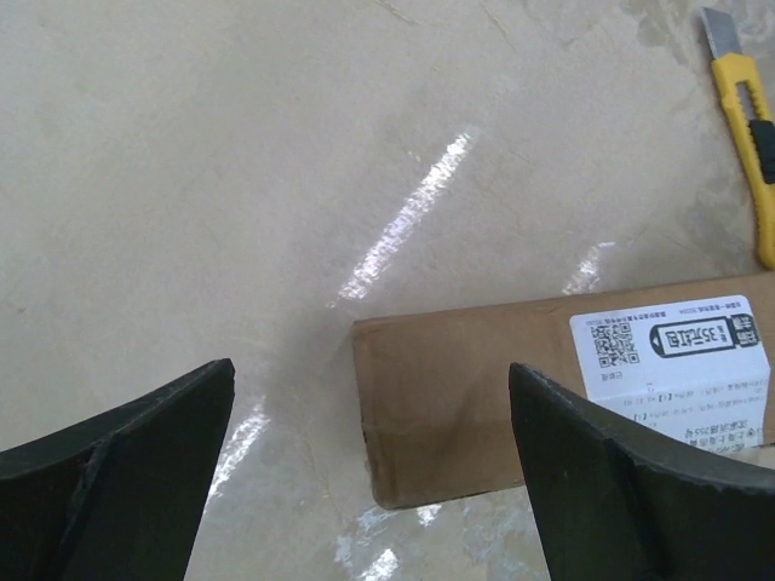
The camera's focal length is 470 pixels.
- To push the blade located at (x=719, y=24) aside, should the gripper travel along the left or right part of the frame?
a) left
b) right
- b
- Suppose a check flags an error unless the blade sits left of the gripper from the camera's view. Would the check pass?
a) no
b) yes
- a
